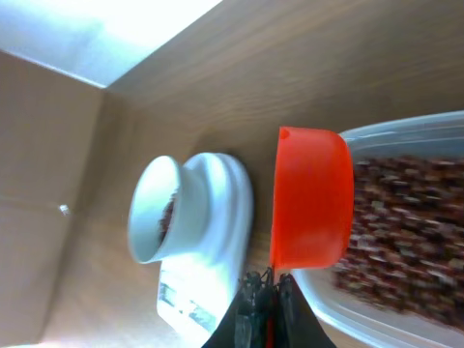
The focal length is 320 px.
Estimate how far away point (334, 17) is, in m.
0.34
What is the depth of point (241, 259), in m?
0.34
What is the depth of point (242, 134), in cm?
40.8
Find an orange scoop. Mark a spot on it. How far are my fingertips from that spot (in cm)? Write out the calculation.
Where the fingertips would meet: at (274, 288), depth ≈ 9.5 cm
Orange scoop: at (312, 188), depth ≈ 10.8 cm
Ahead = object depth − fingertip depth = 10.8 − 9.5 = 1.3 cm
Right of the fingertips ≈ 1.3 cm
Down from the fingertips ≈ -3.0 cm
Total distance = √(ahead² + right² + down²) = √(1.3² + 1.3² + (-3.0)²) = 3.5 cm
